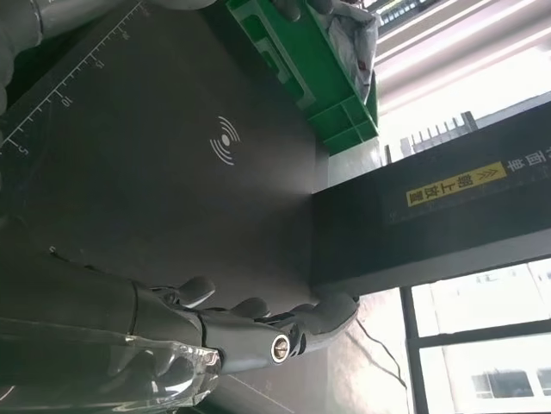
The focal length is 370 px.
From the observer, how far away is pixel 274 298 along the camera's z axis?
345 mm

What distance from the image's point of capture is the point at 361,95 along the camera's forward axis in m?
0.570

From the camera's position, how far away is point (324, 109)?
1.902ft

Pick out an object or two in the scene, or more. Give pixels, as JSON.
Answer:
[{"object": "plate", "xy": [175, 172]}]

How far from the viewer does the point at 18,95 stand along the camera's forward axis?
0.200m
